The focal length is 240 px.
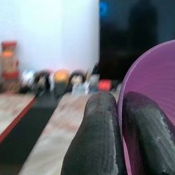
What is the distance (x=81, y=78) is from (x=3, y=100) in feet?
2.089

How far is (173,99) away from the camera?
0.141 m

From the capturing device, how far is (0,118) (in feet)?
2.220

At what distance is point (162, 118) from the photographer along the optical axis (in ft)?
0.235

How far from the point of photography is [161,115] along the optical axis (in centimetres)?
7.3

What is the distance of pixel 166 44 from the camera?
4.09 inches

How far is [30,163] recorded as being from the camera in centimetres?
43.9

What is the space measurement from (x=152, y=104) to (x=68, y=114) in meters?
0.615

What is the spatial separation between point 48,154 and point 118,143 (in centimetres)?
42.8

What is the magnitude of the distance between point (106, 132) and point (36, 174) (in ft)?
1.242

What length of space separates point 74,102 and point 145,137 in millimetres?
728

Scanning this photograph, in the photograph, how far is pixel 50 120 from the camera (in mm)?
640

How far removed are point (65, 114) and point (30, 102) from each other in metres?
0.192

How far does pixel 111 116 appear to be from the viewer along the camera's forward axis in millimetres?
73

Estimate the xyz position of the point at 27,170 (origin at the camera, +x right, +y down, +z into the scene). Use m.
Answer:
(-0.104, 0.144, 0.418)

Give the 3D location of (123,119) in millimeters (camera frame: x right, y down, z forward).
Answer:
(13, 12, 87)

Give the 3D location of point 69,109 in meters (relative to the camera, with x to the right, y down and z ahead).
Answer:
(-0.055, 0.065, 0.724)

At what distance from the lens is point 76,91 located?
45.82 inches
